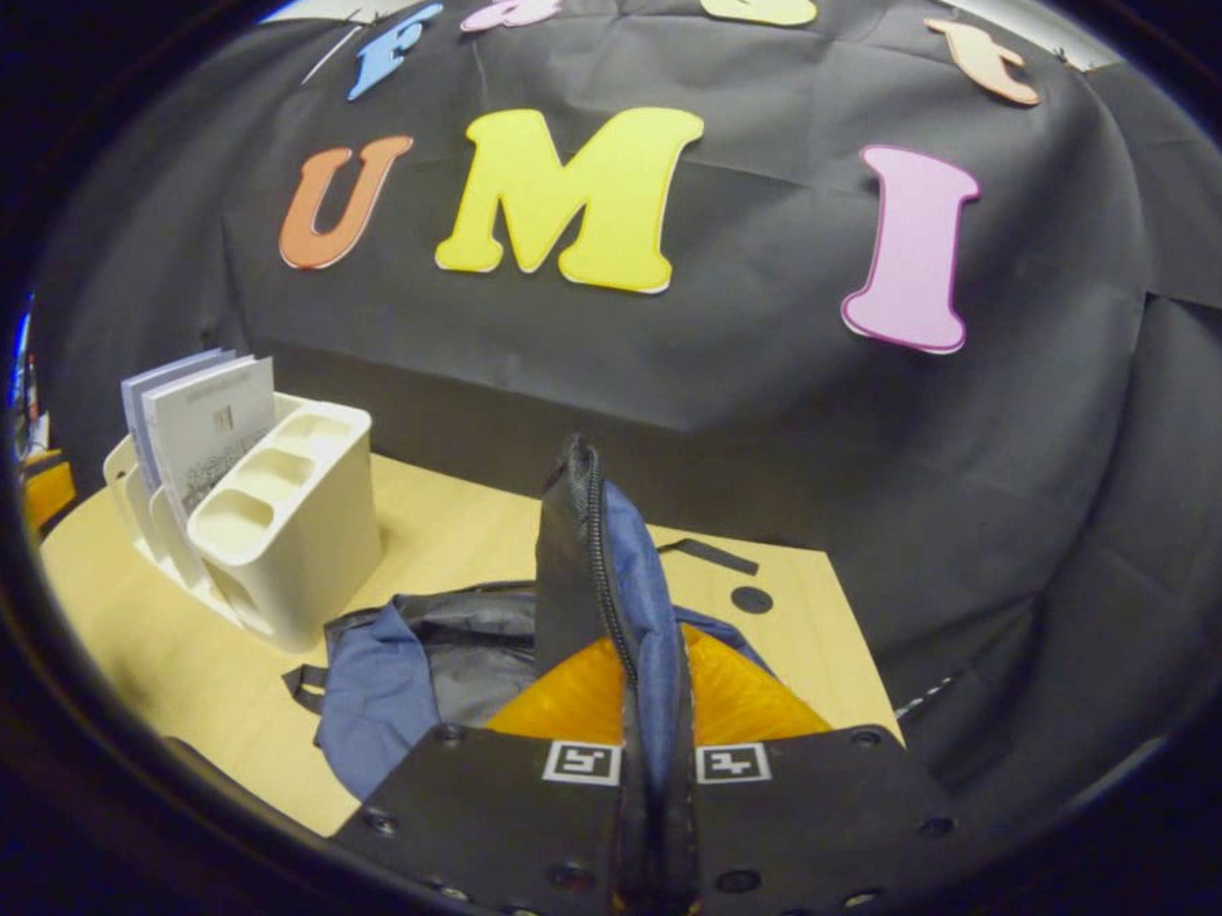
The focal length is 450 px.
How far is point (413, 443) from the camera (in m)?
0.664
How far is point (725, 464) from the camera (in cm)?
59.0
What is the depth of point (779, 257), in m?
0.469
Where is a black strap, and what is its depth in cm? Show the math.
Pixel: (688, 544)
Opposite edges: (670, 544), (759, 566)
Apparent span = √((759 - 670)² + (566 - 544)²) = 92 px
True span ≈ 13.3 cm
Distance = focal length · true span / apparent span = 450 · 13.3 / 92 = 65.1 cm
